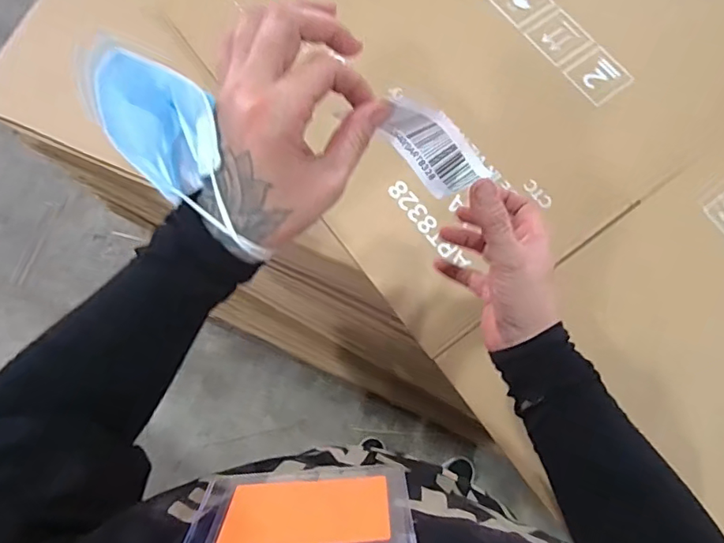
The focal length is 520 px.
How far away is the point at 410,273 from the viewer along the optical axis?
1.884 feet

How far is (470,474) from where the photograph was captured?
132.7 cm

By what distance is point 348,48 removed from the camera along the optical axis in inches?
12.01

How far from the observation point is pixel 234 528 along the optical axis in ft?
0.795

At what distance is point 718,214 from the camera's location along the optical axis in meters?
0.554

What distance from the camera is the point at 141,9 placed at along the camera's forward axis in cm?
92.7

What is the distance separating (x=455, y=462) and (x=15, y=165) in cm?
168.1

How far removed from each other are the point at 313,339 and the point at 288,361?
17.1 centimetres

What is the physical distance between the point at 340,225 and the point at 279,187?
313 millimetres

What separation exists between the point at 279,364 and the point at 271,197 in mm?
1282

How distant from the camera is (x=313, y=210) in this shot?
0.303 m

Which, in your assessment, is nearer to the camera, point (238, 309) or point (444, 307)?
point (444, 307)

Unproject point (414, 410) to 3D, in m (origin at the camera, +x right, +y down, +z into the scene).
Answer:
(0.152, 0.385, 1.414)

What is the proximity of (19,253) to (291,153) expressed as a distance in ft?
6.336

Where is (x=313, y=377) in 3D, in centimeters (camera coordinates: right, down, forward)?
(-12.7, 30.4, 149.3)

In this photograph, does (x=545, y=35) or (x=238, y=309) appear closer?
(x=545, y=35)

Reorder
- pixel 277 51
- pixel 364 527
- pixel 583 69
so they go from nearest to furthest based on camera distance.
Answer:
pixel 364 527
pixel 277 51
pixel 583 69

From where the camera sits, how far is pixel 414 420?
142.2cm

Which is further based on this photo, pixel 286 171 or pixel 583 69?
pixel 583 69

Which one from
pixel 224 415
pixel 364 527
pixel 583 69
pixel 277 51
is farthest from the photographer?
pixel 224 415

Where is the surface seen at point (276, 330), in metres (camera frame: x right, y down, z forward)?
(-0.217, 0.160, 1.415)

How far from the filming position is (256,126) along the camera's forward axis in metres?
0.267

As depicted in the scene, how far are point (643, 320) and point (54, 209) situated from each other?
1.899 m
